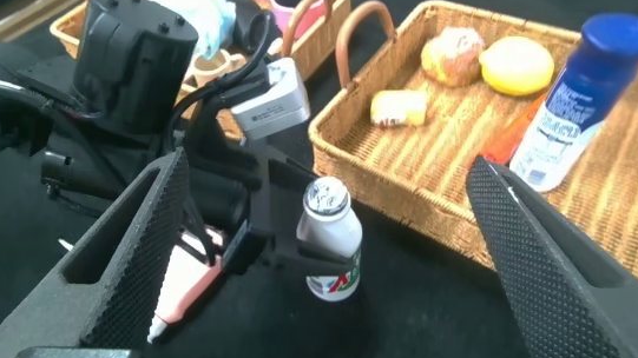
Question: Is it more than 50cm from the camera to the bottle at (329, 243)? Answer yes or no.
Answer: No.

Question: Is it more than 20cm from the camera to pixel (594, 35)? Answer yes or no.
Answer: Yes.

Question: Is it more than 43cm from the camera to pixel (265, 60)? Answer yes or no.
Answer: No.

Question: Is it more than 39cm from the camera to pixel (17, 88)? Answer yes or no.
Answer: No.

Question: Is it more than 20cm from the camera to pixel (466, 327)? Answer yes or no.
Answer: Yes.

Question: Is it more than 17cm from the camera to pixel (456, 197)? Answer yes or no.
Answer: Yes.

